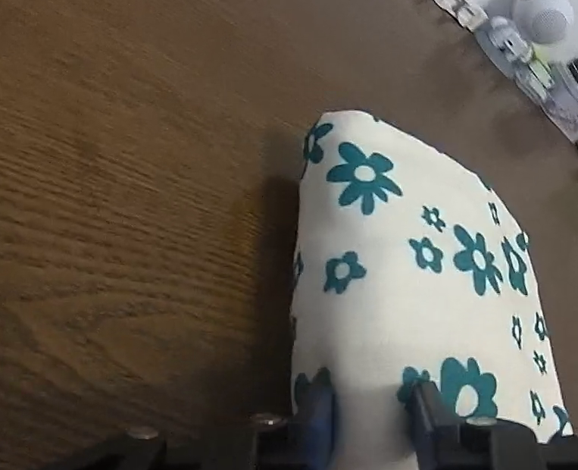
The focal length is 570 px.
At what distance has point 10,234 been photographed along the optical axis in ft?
0.52

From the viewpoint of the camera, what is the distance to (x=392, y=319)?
0.16 metres

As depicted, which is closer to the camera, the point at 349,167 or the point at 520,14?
the point at 349,167

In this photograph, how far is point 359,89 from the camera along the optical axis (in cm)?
36.5

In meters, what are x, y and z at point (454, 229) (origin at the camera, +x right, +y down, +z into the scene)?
(0.061, -0.002, 0.202)

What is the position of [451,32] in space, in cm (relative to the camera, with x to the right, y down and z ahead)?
(18.6, -24.2, 62.1)

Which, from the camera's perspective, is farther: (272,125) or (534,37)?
(534,37)

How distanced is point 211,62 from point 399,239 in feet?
0.48

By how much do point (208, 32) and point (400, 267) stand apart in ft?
0.58

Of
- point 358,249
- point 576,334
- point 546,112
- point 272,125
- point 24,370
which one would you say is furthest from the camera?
point 546,112

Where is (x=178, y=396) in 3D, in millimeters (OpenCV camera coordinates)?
(-35, 50, 170)

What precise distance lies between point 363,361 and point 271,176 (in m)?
0.12

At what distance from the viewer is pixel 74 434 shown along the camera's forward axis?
0.14m

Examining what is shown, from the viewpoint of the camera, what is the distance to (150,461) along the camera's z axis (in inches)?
3.42

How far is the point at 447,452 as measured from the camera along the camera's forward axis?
0.10 meters

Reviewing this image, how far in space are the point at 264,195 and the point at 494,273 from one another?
0.336ft

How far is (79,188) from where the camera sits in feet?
0.61

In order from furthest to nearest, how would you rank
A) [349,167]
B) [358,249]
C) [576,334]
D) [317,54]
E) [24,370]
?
1. [576,334]
2. [317,54]
3. [349,167]
4. [358,249]
5. [24,370]

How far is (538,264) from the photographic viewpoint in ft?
1.38

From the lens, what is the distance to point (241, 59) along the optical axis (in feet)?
0.95

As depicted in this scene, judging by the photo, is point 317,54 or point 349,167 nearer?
point 349,167

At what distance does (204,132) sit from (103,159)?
0.186 feet

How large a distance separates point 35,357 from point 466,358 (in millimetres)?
130
